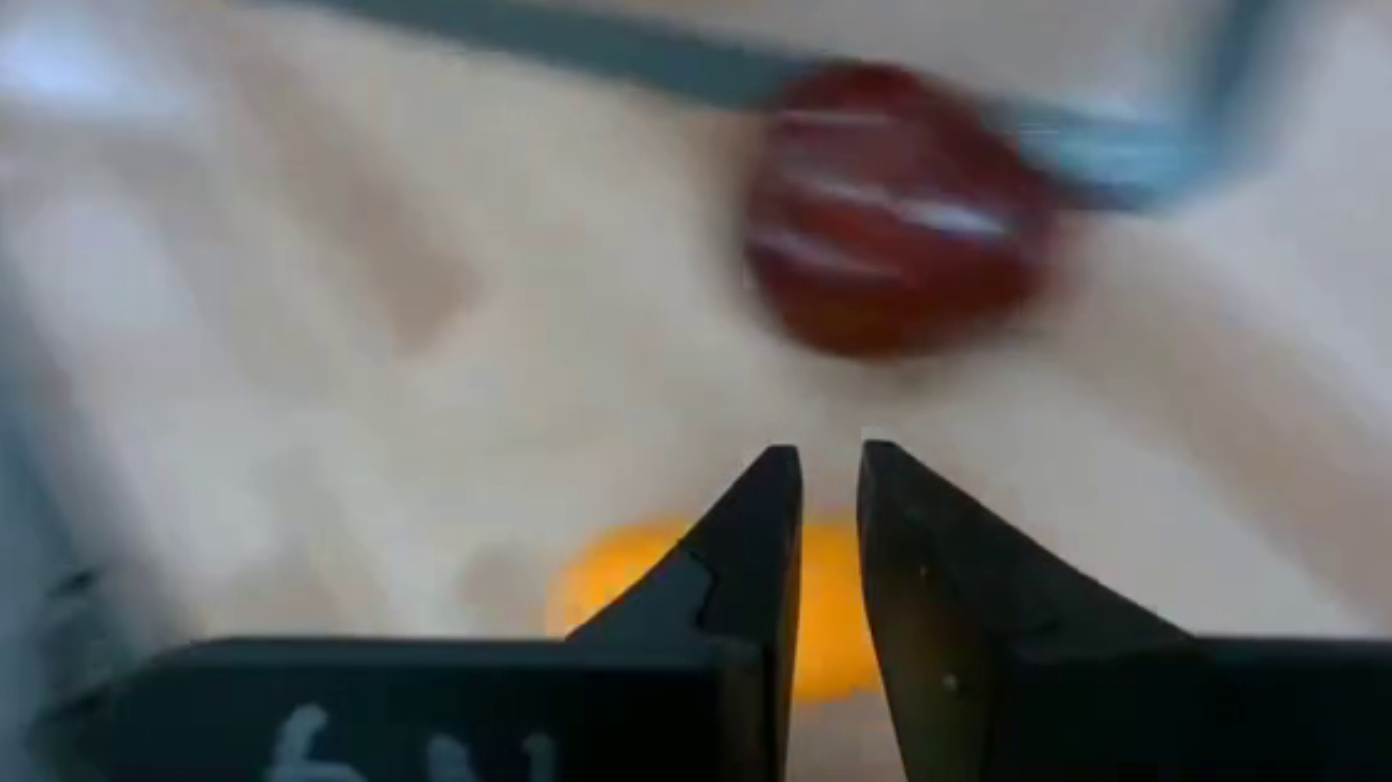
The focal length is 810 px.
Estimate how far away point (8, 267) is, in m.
0.437
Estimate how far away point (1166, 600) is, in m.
0.206
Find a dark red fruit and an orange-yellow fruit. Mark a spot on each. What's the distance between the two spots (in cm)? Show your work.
Dark red fruit: pixel (899, 210), depth ≈ 18.4 cm
Orange-yellow fruit: pixel (837, 669), depth ≈ 19.6 cm
Difference in the image plane ≈ 11.1 cm
Depth difference = 19.6 - 18.4 = 1.2 cm
Straight-line distance = √(difference in the image plane² + depth difference²) = √(11.1² + 1.2²) = 11.2 cm
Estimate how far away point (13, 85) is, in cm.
44.6
